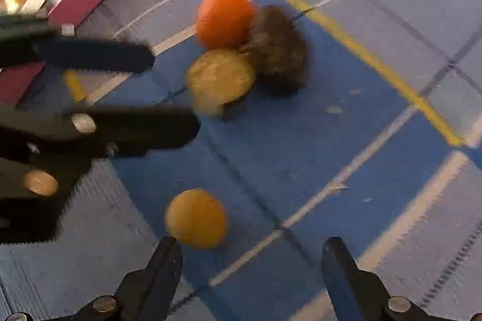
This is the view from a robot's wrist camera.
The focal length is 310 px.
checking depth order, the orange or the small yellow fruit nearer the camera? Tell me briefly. Closer: the small yellow fruit
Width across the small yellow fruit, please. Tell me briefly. 28 mm or so.
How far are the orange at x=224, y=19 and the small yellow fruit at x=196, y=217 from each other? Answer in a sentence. My estimate is 105 mm.
